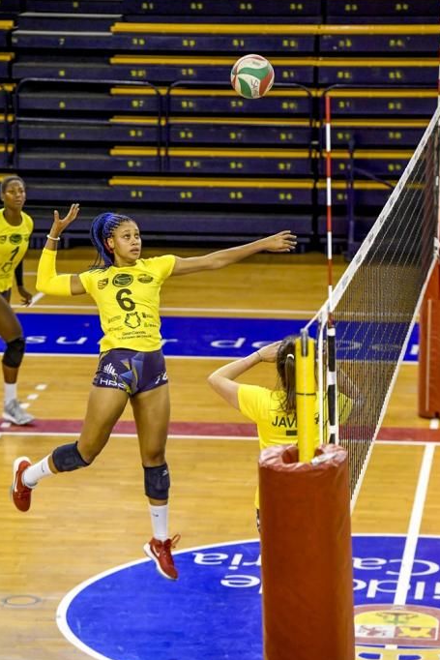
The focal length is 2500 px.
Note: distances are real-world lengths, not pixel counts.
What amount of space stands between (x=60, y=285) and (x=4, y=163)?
21.4m

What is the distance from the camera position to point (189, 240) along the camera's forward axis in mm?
36051

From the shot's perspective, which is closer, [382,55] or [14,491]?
[14,491]

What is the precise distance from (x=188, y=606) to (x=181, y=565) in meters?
1.20

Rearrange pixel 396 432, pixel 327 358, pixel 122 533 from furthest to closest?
pixel 396 432 > pixel 122 533 > pixel 327 358

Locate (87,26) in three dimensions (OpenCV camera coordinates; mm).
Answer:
(-1998, -4572, 37671)

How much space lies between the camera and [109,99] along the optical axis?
36.6 m

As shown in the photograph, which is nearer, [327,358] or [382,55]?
[327,358]

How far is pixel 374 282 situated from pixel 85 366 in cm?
354

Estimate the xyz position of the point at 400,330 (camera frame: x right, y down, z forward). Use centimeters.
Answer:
(140, 0, 1940)

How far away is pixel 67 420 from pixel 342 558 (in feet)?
40.0

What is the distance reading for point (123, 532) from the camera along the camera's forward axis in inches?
670

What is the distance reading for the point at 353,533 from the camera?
55.3ft

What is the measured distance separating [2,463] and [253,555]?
4110 mm

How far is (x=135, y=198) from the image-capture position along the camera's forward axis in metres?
36.1

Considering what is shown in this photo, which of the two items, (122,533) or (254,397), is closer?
(254,397)

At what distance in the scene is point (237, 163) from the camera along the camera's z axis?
1416 inches

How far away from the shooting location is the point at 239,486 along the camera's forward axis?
61.8 feet

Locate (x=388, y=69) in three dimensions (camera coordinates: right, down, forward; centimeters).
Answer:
(242, -376, 3599)

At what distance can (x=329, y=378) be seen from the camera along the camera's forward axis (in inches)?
447

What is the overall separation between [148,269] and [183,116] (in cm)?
2215

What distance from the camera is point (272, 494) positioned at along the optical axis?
994 centimetres

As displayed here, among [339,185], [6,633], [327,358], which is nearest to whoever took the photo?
[327,358]
